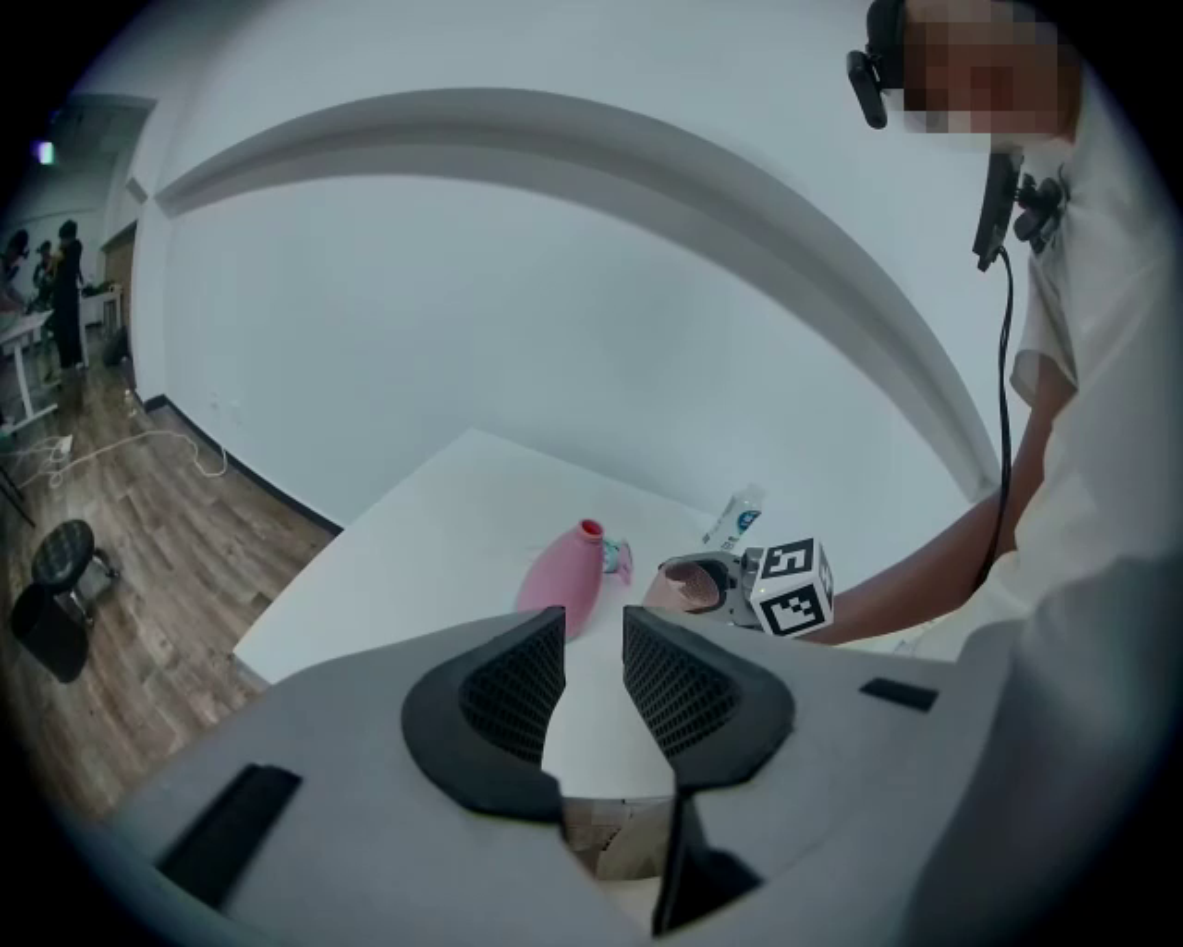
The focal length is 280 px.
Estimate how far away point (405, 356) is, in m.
0.63
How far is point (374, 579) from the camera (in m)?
0.25
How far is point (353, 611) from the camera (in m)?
0.21
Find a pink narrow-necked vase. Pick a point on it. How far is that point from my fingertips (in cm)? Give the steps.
Where the fingertips would meet: at (614, 602), depth ~ 11.0 cm
Pink narrow-necked vase: at (564, 578), depth ~ 24.9 cm
Ahead = object depth - fingertip depth = 24.9 - 11.0 = 13.9 cm
Right of the fingertips ~ -3.6 cm
Down from the fingertips ~ 4.3 cm
Straight-line distance = sqrt(ahead**2 + right**2 + down**2) = sqrt(13.9**2 + (-3.6)**2 + 4.3**2) = 15.0 cm
